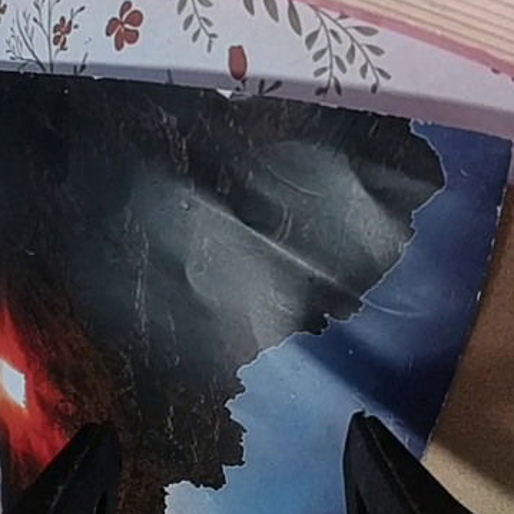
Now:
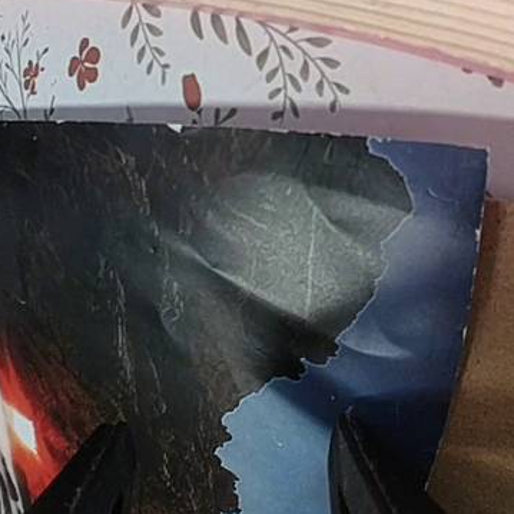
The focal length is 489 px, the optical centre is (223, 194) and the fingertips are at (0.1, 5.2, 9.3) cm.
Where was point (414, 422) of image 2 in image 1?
[425, 375]
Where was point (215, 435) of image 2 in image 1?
[228, 388]
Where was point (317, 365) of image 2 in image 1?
[339, 321]
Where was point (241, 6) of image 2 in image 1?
out of view
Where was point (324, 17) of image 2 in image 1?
[388, 11]
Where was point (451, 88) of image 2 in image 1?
[480, 84]
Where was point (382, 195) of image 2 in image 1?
[418, 170]
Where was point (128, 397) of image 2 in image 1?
[139, 349]
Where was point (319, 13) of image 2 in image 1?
[384, 7]
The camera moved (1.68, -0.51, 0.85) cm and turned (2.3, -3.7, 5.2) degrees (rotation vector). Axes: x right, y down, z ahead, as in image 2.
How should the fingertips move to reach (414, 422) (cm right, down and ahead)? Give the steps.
Same point in image 1: (425, 375)
Lens distortion: significant, but it mostly cancels in the depth
With the camera's turn undone = (425, 375) rotated by (-2.3, 3.7, -5.2) degrees = (484, 382)
Disparity in x = 484 - 414 = 70 px
Pixels from centre = 484 - 223 = 261 px
Depth = (focal length * move right - pixels from centre * move ahead) / disparity = (489 * 1.68 - 261 * 0.85) / 70 = (821.52 - 221.85) / 70 = 599.67 / 70 = 8.6 cm
Right of the camera ≈ 3.8 cm
Down from the camera ≈ 4.6 cm
Offset = (right, down, depth) - fingertips = (3.8, 4.6, 8.6) - (0.1, 5.2, 9.3) = (3.7, -0.6, -0.7) cm
Is that point where the fingertips would close? maybe
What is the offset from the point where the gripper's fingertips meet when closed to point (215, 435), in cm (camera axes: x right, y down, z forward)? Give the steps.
Same point in image 1: (228, 388)
Lens distortion: significant, but it mostly cancels in the depth
With the camera's turn undone = (228, 388) rotated by (-2.3, 3.7, -5.2) degrees = (279, 409)
Disparity in x = 279 - 215 = 64 px
Pixels from centre = 279 - 223 = 56 px
Depth = (focal length * move right - pixels from centre * move ahead) / disparity = (489 * 1.68 - 56 * 0.85) / 64 = (821.52 - 47.6) / 64 = 773.92 / 64 = 12.1 cm
Right of the camera ≈ -0.2 cm
Down from the camera ≈ 6.5 cm
Offset = (right, down, depth) - fingertips = (-0.2, 6.5, 12.1) - (0.1, 5.2, 9.3) = (-0.3, 1.3, 2.8) cm
Is that point where the fingertips would close? no
